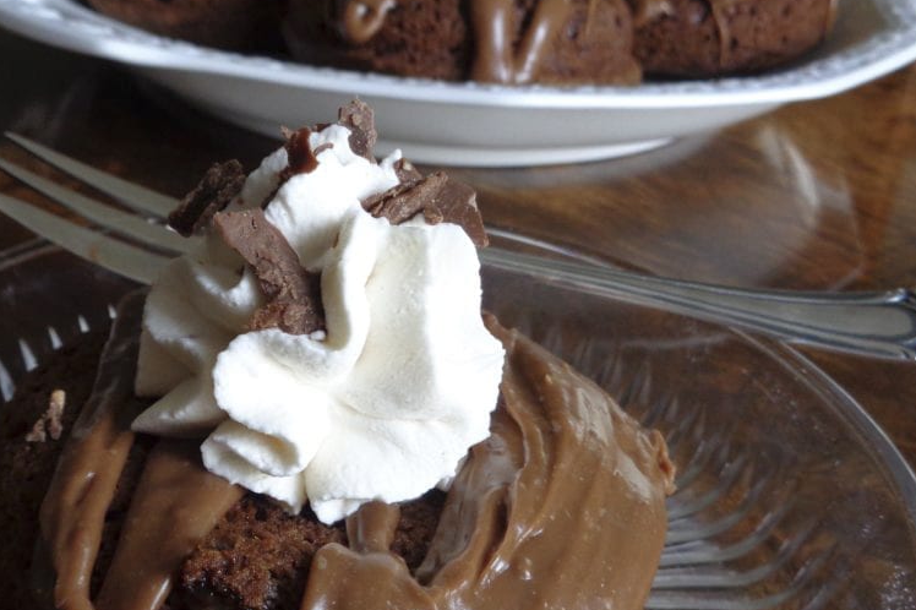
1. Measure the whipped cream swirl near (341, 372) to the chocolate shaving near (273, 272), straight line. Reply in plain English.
Around 1.6 centimeters.
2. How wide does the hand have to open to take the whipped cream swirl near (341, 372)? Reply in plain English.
Around 4.9 centimeters across.
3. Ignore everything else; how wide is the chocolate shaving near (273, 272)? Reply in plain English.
About 1.1 centimeters across.
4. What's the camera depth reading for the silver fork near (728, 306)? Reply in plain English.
Depth: 29.2 centimeters.
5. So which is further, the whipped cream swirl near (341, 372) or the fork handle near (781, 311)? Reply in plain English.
The fork handle is more distant.
